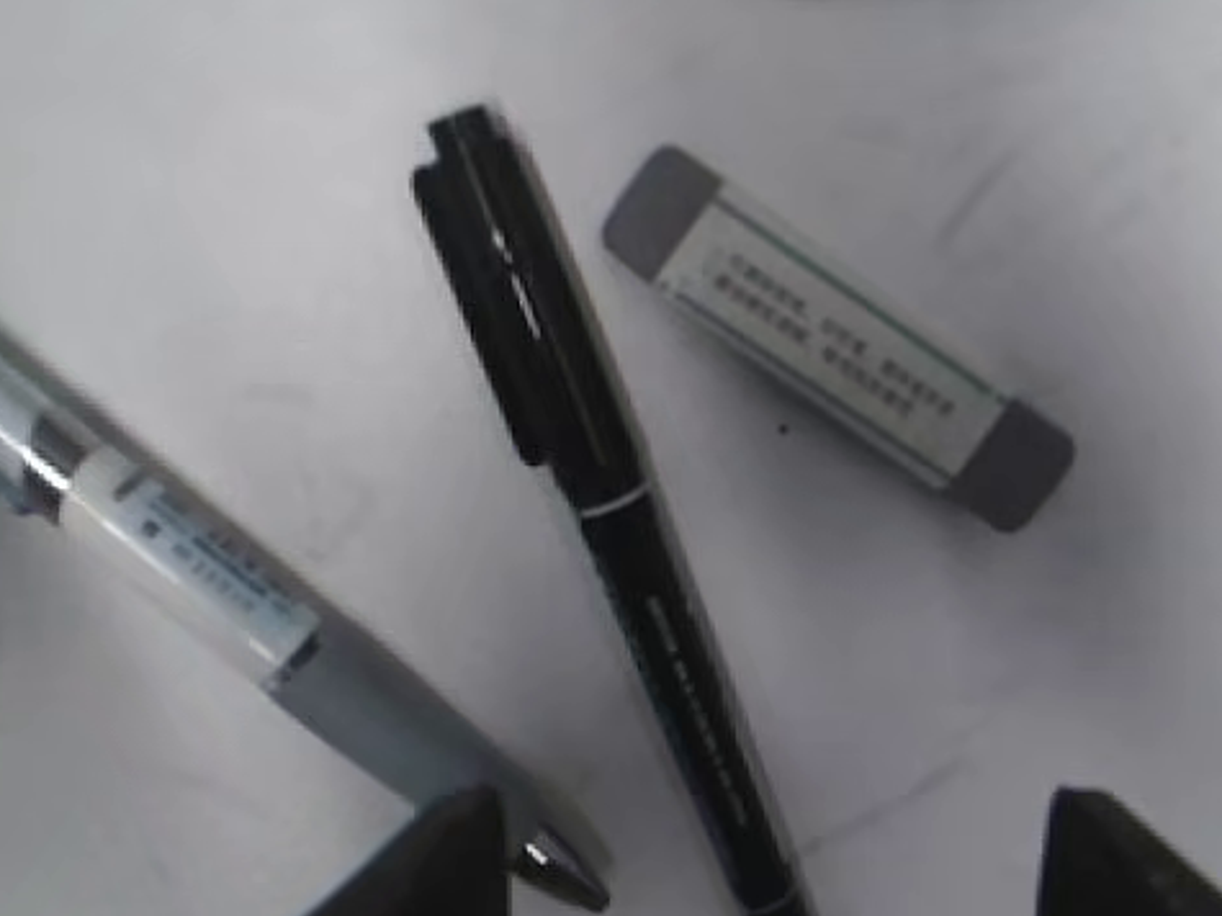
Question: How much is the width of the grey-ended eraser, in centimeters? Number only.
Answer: 1.5

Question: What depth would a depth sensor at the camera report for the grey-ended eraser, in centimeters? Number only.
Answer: 15.7

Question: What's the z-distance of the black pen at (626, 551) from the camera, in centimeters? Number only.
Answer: 16.2

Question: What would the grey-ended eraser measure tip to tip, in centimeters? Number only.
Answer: 6.6

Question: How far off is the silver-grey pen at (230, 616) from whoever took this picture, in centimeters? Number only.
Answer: 16.4

